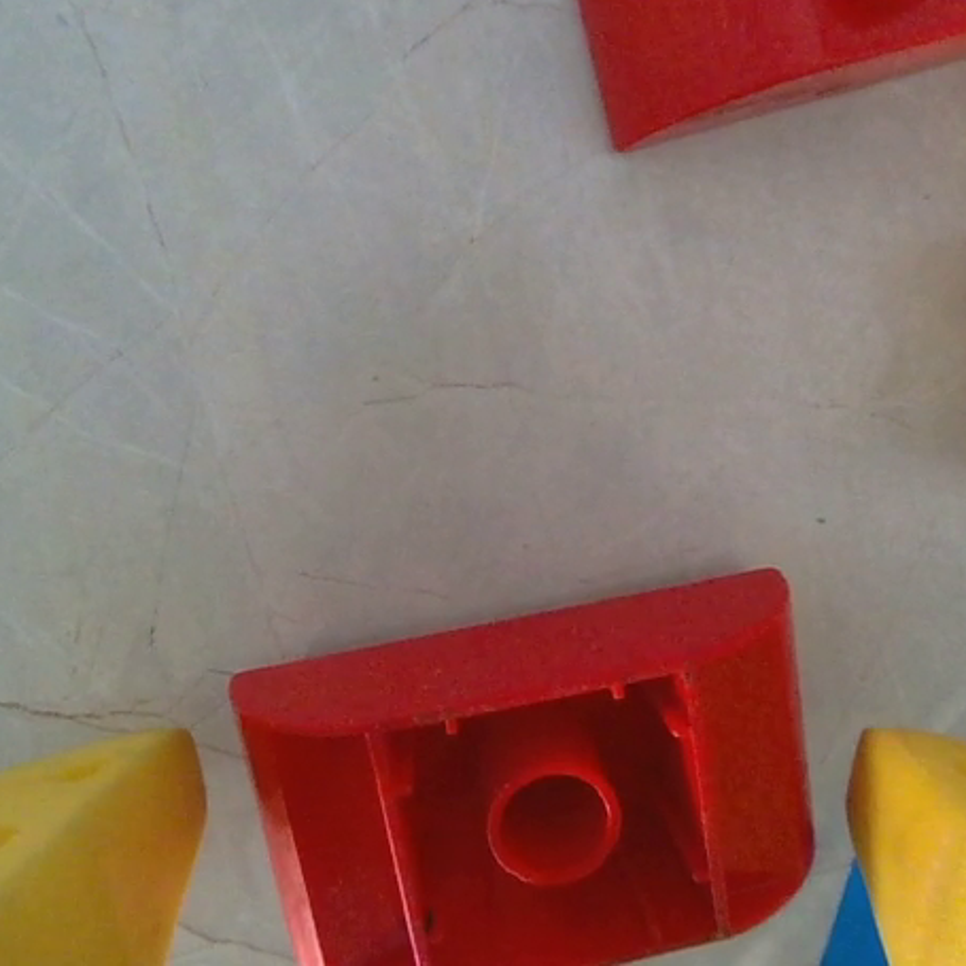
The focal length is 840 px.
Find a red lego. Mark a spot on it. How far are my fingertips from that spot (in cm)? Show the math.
Where the fingertips would meet: at (525, 774), depth ~ 9.3 cm
Red lego: at (570, 786), depth ~ 8.4 cm
Forward = object depth - fingertip depth = 8.4 - 9.3 = -0.9 cm
Right of the fingertips ~ 0.4 cm
Down from the fingertips ~ -0.2 cm
Straight-line distance = sqrt(forward**2 + right**2 + down**2) = sqrt((-0.9)**2 + 0.4**2 + (-0.2)**2) = 1.0 cm
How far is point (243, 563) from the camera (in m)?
0.096
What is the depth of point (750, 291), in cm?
9.8
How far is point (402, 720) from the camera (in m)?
0.077
